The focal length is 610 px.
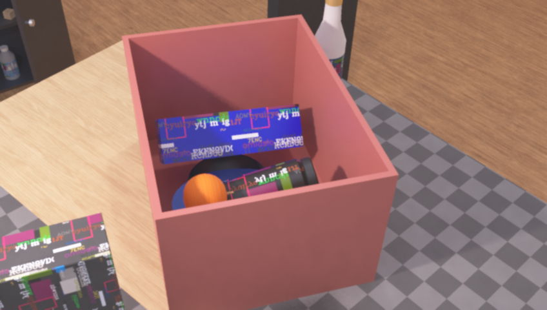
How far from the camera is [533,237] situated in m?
0.97

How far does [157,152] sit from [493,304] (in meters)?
0.61

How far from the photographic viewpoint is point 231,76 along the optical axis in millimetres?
1071

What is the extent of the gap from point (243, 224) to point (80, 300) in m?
0.21

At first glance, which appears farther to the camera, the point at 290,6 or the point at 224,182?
the point at 290,6

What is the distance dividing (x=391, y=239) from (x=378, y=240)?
0.13 meters

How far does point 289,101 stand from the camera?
114.5 centimetres

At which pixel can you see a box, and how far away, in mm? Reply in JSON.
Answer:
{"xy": [228, 134], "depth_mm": 975}

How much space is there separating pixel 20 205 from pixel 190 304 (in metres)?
0.37

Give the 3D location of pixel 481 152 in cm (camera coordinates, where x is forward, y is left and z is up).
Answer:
(235.2, -80.1, 0.9)

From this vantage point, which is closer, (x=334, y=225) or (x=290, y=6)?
(x=334, y=225)

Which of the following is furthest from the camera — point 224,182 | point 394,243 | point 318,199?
point 394,243

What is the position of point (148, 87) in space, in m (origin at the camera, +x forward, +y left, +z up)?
(1.040, 0.213, 0.115)

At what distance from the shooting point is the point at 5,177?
104.0 centimetres

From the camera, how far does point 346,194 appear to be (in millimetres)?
752

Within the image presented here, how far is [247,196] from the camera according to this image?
853 millimetres

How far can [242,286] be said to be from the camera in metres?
0.82

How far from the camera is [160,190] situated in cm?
102.5
